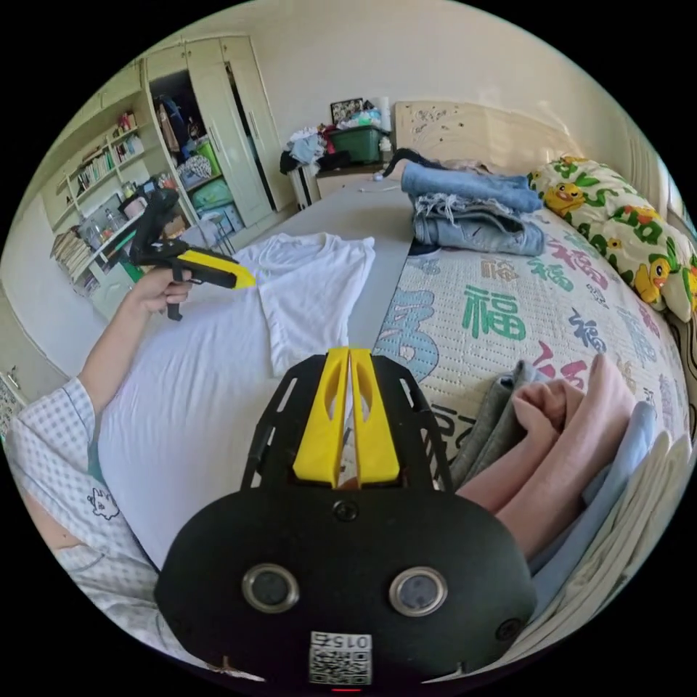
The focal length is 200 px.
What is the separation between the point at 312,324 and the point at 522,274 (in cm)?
42.5

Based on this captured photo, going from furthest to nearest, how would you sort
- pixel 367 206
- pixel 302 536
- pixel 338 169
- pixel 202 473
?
pixel 338 169 > pixel 367 206 > pixel 202 473 > pixel 302 536

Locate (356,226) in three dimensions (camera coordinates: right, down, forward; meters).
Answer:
(0.018, -0.371, 0.531)

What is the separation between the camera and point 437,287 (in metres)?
0.33

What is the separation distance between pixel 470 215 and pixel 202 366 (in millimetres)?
574

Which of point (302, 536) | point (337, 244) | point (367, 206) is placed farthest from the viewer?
point (367, 206)

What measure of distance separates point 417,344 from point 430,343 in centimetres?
1.7

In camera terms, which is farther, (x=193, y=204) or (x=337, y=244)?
(x=193, y=204)

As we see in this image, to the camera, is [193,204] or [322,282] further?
[193,204]

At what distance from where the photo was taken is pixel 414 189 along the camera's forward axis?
31.2 centimetres

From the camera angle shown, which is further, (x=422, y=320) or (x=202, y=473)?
(x=422, y=320)

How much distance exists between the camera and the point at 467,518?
40mm

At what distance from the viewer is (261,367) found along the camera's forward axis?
27.6cm

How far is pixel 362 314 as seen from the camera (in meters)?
0.31

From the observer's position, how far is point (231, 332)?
1.086ft

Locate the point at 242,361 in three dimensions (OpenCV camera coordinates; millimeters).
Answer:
(-164, 12, 287)

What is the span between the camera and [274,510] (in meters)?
0.04

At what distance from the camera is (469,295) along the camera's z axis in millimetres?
305

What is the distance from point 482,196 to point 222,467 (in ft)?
1.97

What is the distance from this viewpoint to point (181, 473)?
0.633 ft

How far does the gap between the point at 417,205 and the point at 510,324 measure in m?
0.28

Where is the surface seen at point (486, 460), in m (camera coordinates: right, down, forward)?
(0.122, 0.095, 0.144)

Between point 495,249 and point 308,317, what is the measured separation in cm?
43.0
